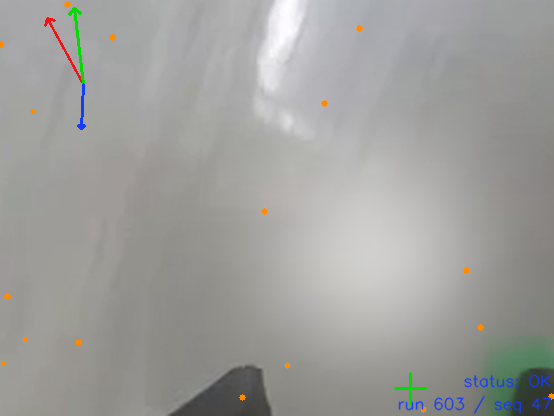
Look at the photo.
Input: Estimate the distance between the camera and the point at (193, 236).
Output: 0.113 metres
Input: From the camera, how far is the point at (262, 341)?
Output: 0.113 metres
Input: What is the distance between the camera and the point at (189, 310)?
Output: 0.114 metres
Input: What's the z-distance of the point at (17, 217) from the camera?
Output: 0.116 metres
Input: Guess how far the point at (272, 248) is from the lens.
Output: 0.111 metres
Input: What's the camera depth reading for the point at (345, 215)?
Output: 0.110 metres
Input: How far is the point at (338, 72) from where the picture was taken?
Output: 0.108 metres
